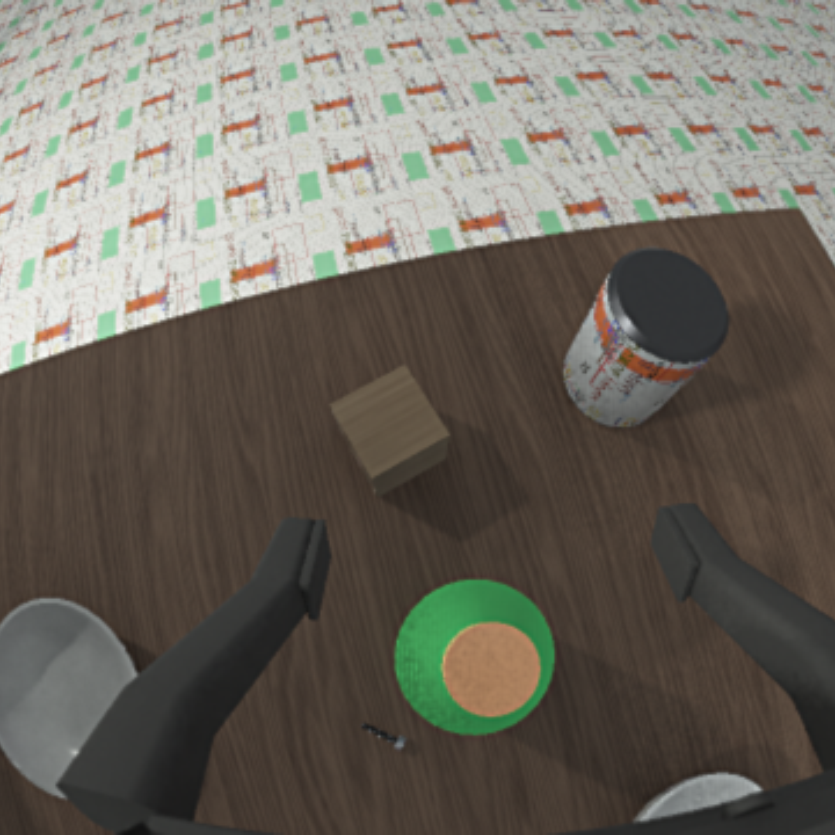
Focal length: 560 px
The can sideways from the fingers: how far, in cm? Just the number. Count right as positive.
9.7
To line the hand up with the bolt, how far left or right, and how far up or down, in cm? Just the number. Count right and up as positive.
[-3.8, -23.6]
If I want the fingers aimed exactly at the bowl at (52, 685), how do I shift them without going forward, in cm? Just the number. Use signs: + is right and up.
[-26.9, -23.1]
